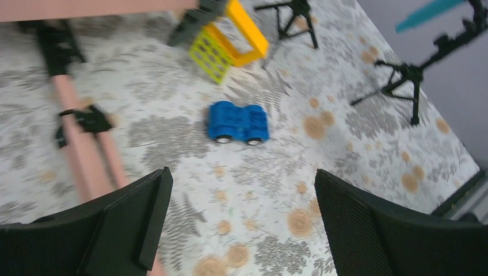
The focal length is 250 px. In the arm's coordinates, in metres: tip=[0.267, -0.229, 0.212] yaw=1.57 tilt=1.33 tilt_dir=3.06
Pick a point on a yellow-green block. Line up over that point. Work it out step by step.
Yellow-green block: pixel (209, 54)
Where the gripper would land: (193, 218)
Gap right in the image ~ -0.003 m
Gap up in the image ~ 0.246 m
Image right, in the arm's axes = (cos(yaw), sin(yaw)) = (cos(1.57), sin(1.57)) = (0.001, 1.000)
Image up, in the arm's axes = (-sin(yaw), cos(yaw)) = (-1.000, 0.001)
Move = gap right * image right + gap up * image up = -0.003 * (0.001, 1.000) + 0.246 * (-1.000, 0.001) = (-0.246, -0.003) m
New position = tip + move = (0.267, -0.229) + (-0.246, -0.003) = (0.021, -0.232) m
Length of the move = sqrt((-0.246)**2 + (-0.003)**2) = 0.246 m
Already lined up (within 0.02 m)? 0.246 >= 0.02, so no
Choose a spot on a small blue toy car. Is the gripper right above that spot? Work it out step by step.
Small blue toy car: pixel (236, 123)
Where the gripper would land: (193, 218)
Gap right in the image ~ 0.044 m
Gap up in the image ~ 0.129 m
Image right, in the arm's axes = (cos(yaw), sin(yaw)) = (cos(1.57), sin(1.57)) = (0.001, 1.000)
Image up, in the arm's axes = (-sin(yaw), cos(yaw)) = (-1.000, 0.001)
Move = gap right * image right + gap up * image up = 0.044 * (0.001, 1.000) + 0.129 * (-1.000, 0.001) = (-0.129, 0.044) m
New position = tip + move = (0.267, -0.229) + (-0.129, 0.044) = (0.138, -0.185) m
Length of the move = sqrt((-0.129)**2 + 0.044**2) = 0.136 m
Lined up (within 0.02 m)? 0.136 >= 0.02, so no
